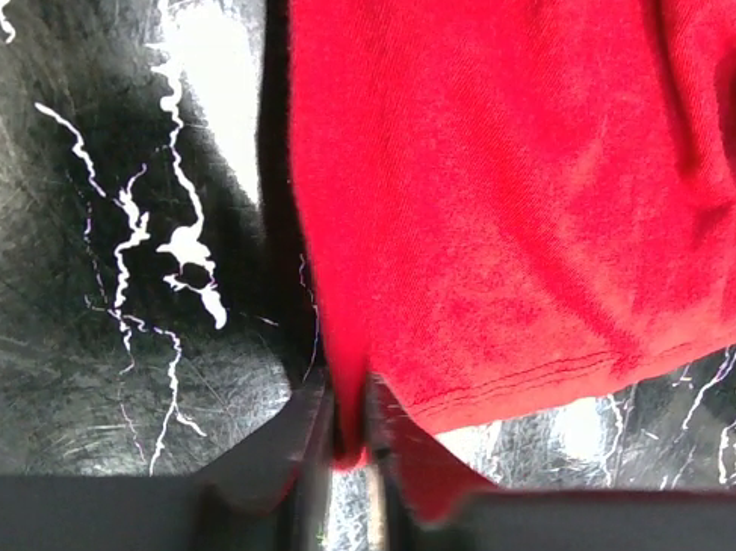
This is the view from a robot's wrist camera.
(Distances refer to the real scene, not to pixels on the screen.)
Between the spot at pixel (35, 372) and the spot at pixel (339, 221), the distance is 74 millimetres.
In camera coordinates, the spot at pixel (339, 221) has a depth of 138 millimetres.
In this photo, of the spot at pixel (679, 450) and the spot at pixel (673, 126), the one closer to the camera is the spot at pixel (673, 126).
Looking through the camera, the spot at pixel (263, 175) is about 128 millimetres away.
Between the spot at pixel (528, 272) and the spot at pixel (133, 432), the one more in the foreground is the spot at pixel (133, 432).
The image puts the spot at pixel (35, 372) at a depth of 123 millimetres.
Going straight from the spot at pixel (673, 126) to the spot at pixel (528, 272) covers 55 millimetres.
